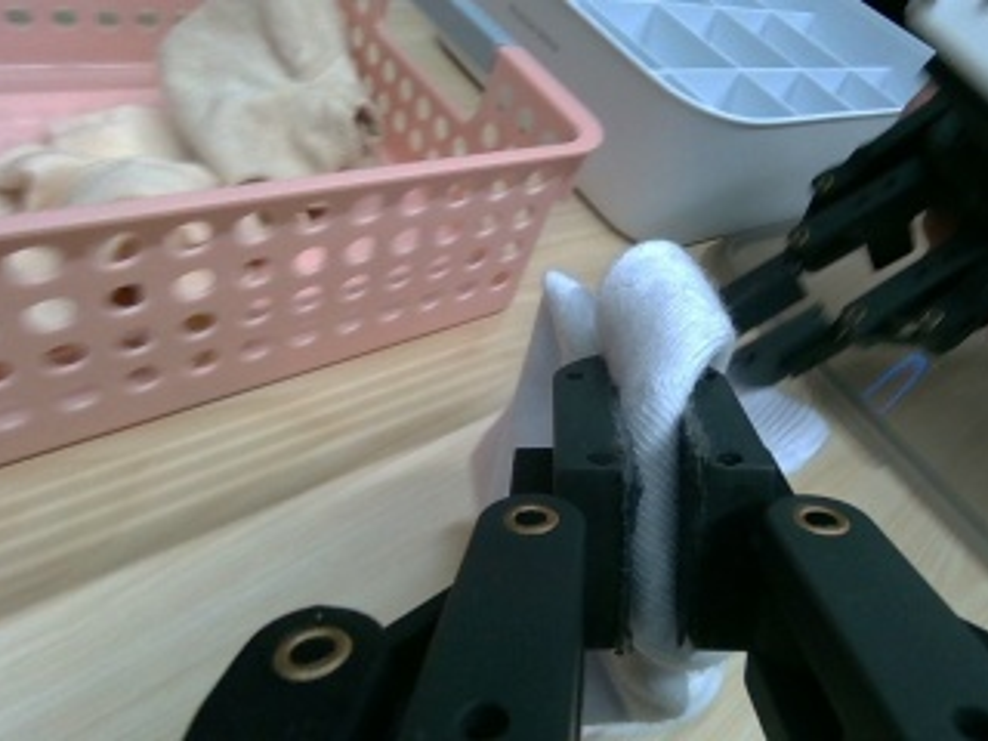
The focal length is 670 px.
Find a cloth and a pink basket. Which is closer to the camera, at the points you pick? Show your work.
Cloth: at (276, 118), depth ≈ 25.0 cm
Pink basket: at (112, 313), depth ≈ 15.8 cm
Depths: 15.8 < 25.0
Closer to the camera: pink basket
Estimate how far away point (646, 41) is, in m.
0.431
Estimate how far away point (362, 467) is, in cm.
21.1
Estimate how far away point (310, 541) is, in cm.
19.1
